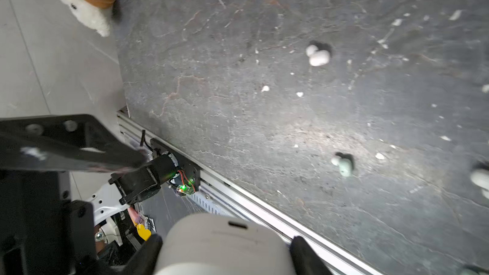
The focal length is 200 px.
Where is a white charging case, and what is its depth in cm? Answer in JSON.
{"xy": [224, 262], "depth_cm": 7.2}
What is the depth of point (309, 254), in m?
0.078
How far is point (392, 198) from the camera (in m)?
0.238
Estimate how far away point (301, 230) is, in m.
0.341
